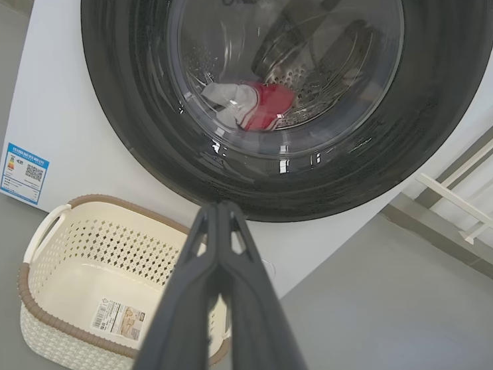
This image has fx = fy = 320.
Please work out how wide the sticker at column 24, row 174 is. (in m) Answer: approximately 0.06 meters
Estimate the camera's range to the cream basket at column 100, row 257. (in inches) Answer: approximately 22 inches
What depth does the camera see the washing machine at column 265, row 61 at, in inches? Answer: approximately 18 inches
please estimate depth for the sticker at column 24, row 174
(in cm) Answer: approximately 51 centimeters
